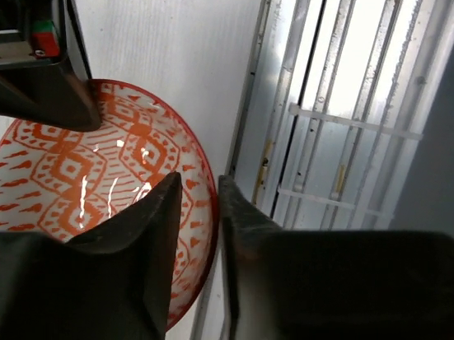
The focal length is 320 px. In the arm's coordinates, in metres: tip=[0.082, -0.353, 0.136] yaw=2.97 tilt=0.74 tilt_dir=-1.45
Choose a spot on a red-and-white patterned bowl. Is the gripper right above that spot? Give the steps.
Red-and-white patterned bowl: pixel (58, 181)
Where the gripper would land: (204, 176)
Gap right in the image ≈ -0.082 m
Gap up in the image ≈ -0.007 m
Image right, in the arm's axes = (cos(yaw), sin(yaw)) = (cos(2.97), sin(2.97)) = (-0.985, 0.171)
Image up, in the arm's axes = (-sin(yaw), cos(yaw)) = (-0.171, -0.985)
Move = gap right × image right + gap up × image up = -0.082 × (-0.985, 0.171) + (-0.007) × (-0.171, -0.985) = (0.082, -0.007) m
Target = tip + move = (0.082, -0.353) + (0.082, -0.007) = (0.164, -0.360) m
Length of the move = √(0.082² + (-0.007)²) = 0.082 m
Lined up (within 0.02 m)? 0.082 ≥ 0.02, so no
